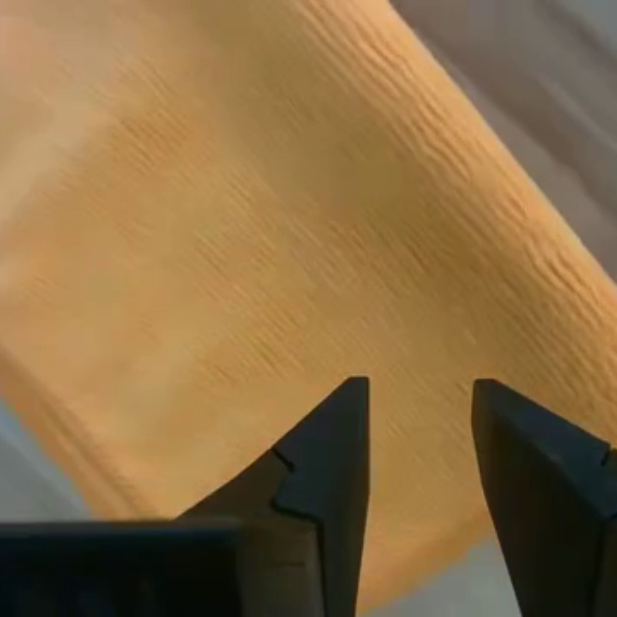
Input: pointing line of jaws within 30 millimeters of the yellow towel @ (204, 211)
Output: no
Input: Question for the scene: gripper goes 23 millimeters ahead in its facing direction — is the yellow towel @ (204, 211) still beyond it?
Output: yes
